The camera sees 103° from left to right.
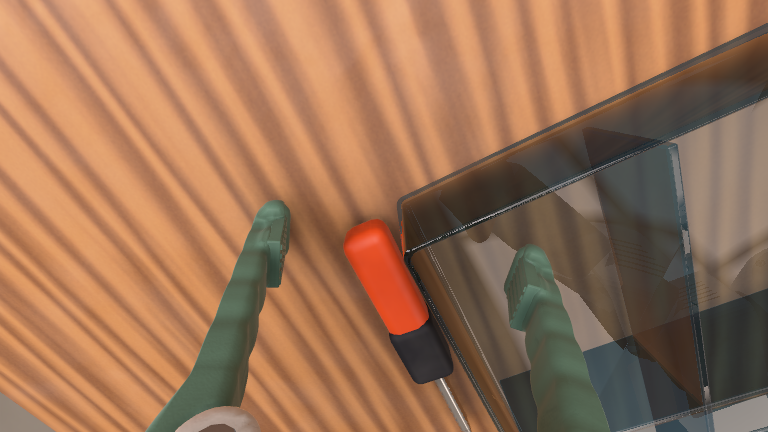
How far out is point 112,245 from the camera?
0.20 m

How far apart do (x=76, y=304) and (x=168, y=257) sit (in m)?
0.08

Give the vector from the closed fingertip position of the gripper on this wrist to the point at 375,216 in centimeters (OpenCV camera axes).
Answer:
(-1.5, -1.7, 1.4)

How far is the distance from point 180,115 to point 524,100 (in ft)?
0.61

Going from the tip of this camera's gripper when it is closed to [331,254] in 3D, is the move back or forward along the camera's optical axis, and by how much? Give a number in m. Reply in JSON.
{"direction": "forward", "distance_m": 0.024}

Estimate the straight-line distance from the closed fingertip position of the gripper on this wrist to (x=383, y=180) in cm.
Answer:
4.0

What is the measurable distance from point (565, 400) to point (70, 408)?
0.37 meters

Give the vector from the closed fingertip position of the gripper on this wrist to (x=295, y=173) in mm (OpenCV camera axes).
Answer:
(-61, -42, 3)

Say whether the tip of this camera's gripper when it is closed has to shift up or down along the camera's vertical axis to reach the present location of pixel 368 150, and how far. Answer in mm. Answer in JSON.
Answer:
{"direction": "up", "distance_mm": 55}

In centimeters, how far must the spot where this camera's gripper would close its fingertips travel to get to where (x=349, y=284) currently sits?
5.5

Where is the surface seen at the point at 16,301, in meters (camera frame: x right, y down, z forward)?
(-0.254, 0.059, 0.212)

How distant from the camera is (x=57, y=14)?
14.7 centimetres

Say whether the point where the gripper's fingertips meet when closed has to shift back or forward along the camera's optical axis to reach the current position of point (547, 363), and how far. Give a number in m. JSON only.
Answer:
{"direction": "back", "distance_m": 0.073}

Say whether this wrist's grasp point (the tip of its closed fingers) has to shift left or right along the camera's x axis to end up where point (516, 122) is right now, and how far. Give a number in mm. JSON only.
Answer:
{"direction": "right", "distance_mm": 63}

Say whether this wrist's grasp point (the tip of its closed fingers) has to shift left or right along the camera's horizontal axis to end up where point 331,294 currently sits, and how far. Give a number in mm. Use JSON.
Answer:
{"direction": "left", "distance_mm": 46}

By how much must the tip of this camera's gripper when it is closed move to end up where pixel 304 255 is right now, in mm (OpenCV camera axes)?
(-61, 8, 24)

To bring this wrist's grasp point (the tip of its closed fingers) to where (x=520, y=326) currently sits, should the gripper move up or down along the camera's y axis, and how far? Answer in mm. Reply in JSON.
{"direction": "down", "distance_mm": 34}

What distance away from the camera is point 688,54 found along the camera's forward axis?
156mm

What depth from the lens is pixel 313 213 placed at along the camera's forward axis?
0.618 feet

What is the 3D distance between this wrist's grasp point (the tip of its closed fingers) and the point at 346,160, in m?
0.06
